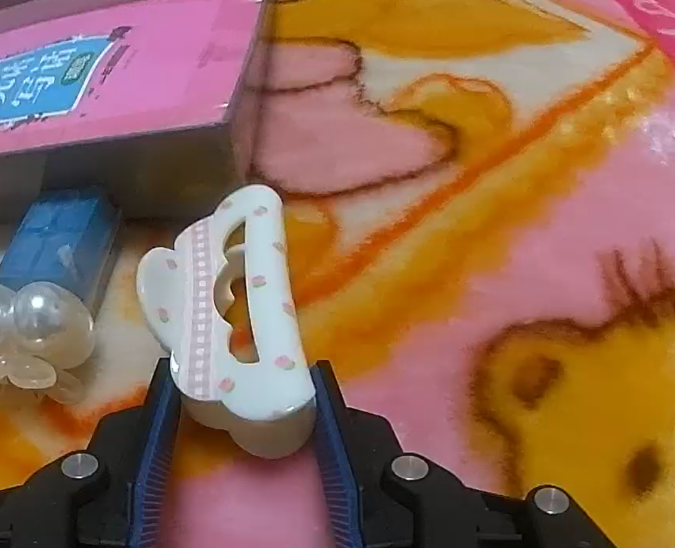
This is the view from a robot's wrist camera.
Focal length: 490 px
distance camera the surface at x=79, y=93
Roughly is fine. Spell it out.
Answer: Twenty-one centimetres.
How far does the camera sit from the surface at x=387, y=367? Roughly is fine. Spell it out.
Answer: Thirteen centimetres.
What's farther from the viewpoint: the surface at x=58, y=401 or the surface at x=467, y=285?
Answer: The surface at x=467, y=285.
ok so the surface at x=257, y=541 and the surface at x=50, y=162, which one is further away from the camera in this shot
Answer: The surface at x=50, y=162.
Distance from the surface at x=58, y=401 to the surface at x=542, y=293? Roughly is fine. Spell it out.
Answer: Fifteen centimetres.
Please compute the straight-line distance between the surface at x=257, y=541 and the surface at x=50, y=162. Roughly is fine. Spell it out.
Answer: Thirteen centimetres.
